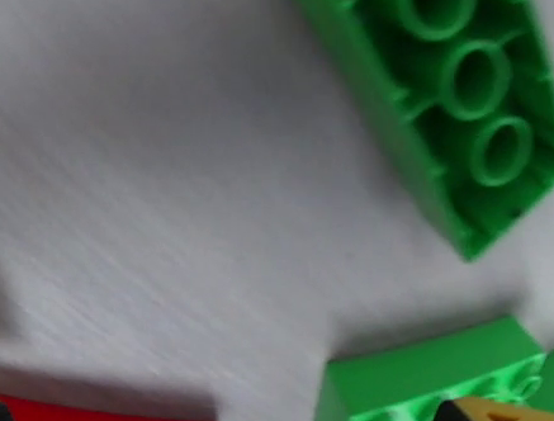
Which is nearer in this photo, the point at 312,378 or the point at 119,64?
the point at 119,64

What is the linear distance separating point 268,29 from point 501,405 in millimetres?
80

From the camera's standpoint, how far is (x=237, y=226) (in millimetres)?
104

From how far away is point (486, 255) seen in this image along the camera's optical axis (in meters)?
0.132

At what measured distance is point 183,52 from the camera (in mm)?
85

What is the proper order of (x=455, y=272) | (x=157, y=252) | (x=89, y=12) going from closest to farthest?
(x=89, y=12)
(x=157, y=252)
(x=455, y=272)

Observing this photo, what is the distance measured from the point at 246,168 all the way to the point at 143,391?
0.196 feet

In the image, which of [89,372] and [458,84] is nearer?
[458,84]

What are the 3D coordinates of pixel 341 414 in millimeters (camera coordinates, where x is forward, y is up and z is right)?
(123, -49, 17)

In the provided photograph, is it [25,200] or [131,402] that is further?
[131,402]

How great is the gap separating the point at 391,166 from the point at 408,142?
0.078 ft

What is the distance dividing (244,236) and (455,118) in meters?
0.047

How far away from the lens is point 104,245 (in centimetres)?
9.7

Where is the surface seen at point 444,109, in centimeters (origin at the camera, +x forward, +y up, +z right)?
(8.9, 1.7, 3.0)

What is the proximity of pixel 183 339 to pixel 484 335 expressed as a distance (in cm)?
8.7

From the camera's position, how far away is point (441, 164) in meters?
0.092

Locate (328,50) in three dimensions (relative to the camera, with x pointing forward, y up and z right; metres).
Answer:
(0.093, 0.029, 0.010)

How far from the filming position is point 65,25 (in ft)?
0.252

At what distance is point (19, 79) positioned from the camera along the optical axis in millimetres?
78

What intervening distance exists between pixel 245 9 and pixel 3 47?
0.134 feet

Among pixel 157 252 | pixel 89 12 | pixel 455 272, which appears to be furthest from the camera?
pixel 455 272

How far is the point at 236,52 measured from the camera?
0.290 feet

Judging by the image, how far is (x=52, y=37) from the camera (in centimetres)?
7.7
